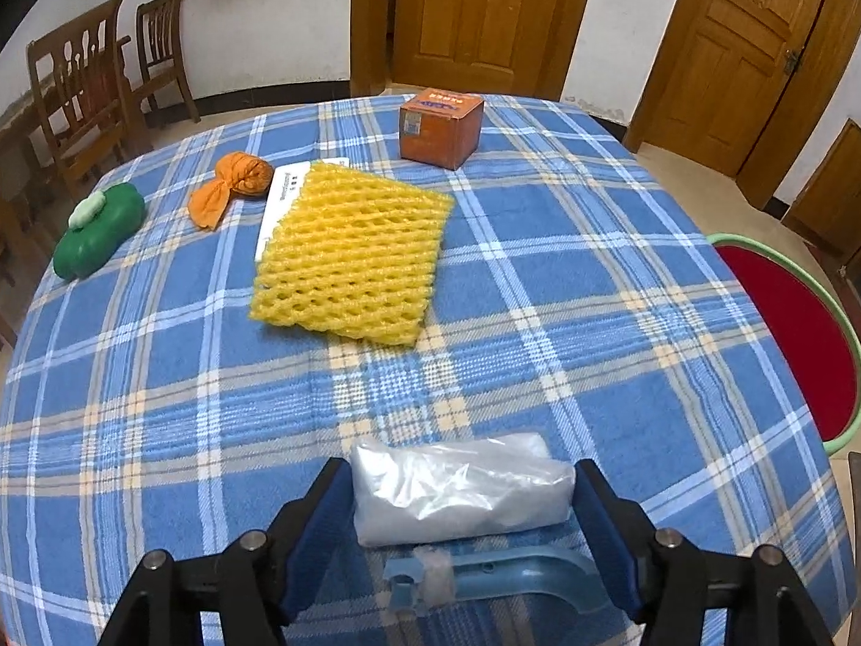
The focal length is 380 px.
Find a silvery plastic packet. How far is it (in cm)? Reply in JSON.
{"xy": [499, 484], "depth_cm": 11.2}
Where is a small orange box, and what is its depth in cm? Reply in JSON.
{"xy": [438, 123], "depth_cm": 20.6}
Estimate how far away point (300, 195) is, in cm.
15.4
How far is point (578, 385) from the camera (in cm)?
16.2
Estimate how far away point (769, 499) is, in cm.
14.0
